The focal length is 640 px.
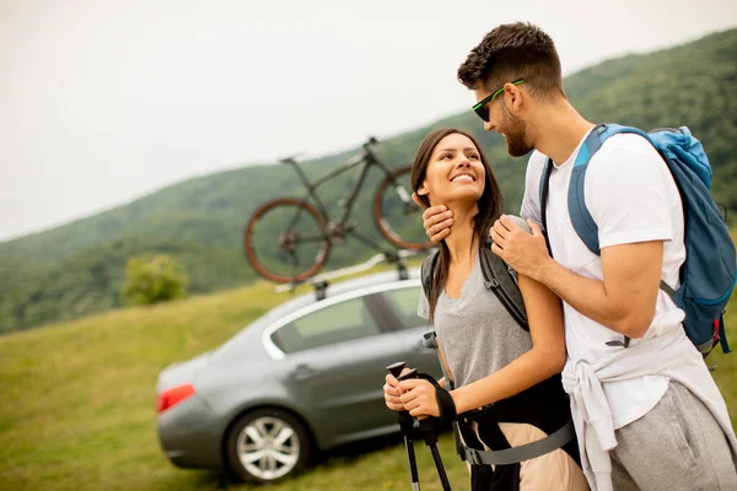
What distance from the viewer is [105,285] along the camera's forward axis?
195ft

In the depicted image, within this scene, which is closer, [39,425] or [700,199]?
[700,199]

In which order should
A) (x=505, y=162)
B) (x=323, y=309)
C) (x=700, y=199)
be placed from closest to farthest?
(x=700, y=199)
(x=323, y=309)
(x=505, y=162)

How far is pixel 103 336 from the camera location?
51.6 feet

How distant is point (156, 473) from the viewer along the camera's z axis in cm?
719

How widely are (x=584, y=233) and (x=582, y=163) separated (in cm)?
19

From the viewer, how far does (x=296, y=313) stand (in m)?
5.90

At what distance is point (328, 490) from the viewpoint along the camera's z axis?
206 inches

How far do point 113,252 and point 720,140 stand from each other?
58.0 meters

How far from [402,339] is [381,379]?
392 mm

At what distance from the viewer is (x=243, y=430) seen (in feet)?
18.1

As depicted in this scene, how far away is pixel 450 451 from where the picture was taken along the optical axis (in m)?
5.45

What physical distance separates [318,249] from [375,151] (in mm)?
1414

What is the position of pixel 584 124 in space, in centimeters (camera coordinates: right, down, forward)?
(62, -35, 186)

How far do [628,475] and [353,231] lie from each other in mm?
6430

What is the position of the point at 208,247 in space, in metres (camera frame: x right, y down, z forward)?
(-16.20, 0.19, 65.06)

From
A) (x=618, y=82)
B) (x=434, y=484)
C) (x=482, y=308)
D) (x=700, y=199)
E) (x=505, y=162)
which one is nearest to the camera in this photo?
(x=700, y=199)

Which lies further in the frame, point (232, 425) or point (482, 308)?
point (232, 425)

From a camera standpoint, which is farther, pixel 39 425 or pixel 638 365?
pixel 39 425

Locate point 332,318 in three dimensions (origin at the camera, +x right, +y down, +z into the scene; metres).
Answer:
(-0.33, 0.67, 5.90)

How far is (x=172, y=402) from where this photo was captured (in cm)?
555

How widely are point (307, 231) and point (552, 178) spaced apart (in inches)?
243

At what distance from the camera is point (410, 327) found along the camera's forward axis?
18.7ft
